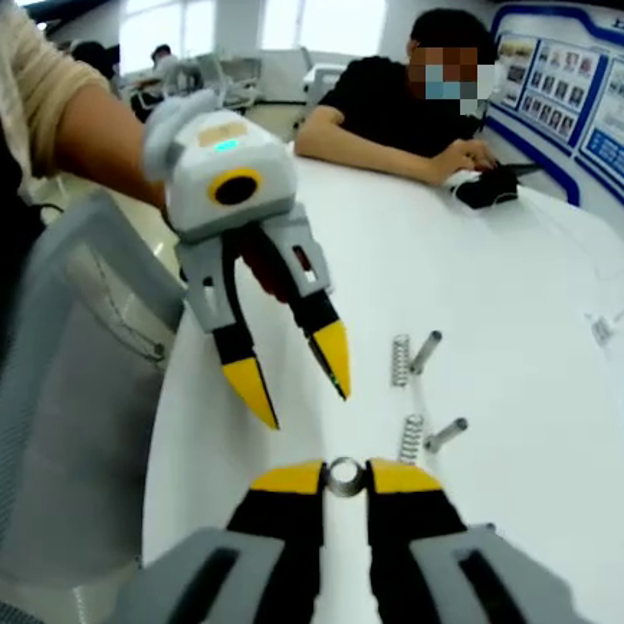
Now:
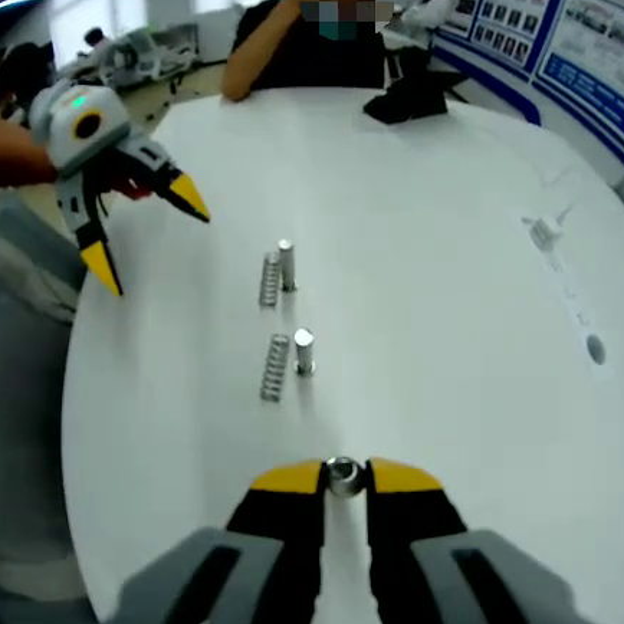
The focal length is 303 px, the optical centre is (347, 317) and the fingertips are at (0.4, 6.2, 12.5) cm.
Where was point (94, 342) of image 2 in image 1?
[186, 394]
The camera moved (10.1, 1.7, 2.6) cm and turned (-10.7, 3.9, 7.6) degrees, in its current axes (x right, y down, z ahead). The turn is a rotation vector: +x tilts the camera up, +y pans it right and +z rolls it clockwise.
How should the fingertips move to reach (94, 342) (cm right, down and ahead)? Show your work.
Match in image 1: (186, 394)
Lens distortion: too large to triangulate
Depth ≈ 21.5 cm
Right of the camera ≈ -24.3 cm
Down from the camera ≈ 2.4 cm
Offset = (right, down, depth) − fingertips = (-24.3, 2.4, 21.5) − (0.4, 6.2, 12.5) = (-24.7, -3.8, 9.0) cm
Would closing now pinch that exact spot? no
